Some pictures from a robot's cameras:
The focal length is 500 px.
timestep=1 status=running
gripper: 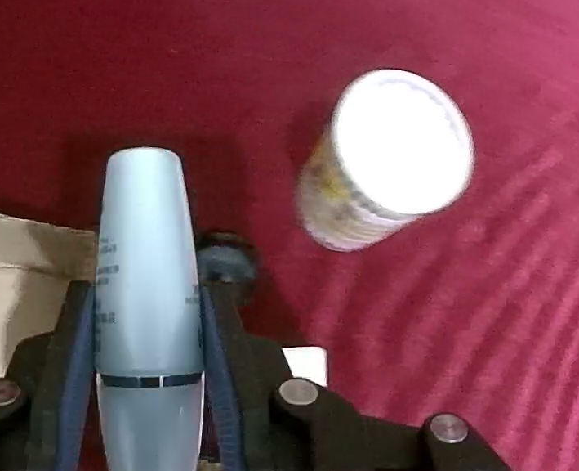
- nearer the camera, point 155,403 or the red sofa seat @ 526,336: Point 155,403.
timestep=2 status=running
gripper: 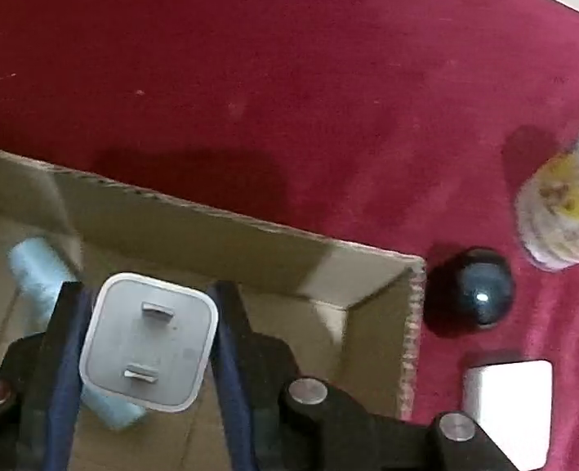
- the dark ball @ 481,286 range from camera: 20.3 cm.
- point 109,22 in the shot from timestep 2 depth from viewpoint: 25.4 cm.
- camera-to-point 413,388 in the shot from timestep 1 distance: 25.1 cm.
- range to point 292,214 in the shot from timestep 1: 26.0 cm.
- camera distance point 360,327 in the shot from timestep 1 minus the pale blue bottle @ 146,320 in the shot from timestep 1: 14.4 cm.
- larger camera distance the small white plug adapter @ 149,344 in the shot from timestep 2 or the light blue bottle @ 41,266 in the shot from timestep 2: The light blue bottle.
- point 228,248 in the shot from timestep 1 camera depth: 20.8 cm.
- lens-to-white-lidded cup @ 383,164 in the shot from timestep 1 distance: 19.3 cm.
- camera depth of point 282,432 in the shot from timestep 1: 7.7 cm.
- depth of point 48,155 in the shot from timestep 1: 23.4 cm.
